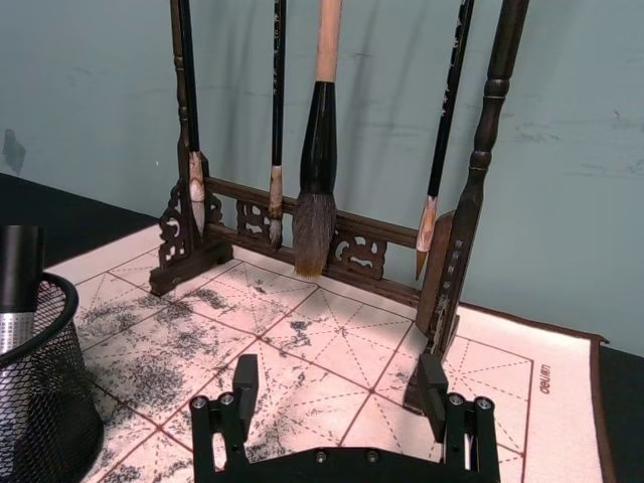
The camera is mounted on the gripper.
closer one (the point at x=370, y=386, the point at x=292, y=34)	The point at x=370, y=386.
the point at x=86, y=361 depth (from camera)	0.287 m.
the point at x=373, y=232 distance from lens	0.288 m.
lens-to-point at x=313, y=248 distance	0.289 m.
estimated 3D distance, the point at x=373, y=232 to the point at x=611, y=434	0.199 m.
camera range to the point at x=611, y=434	0.250 m.
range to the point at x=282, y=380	0.281 m.
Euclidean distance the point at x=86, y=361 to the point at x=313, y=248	0.186 m.
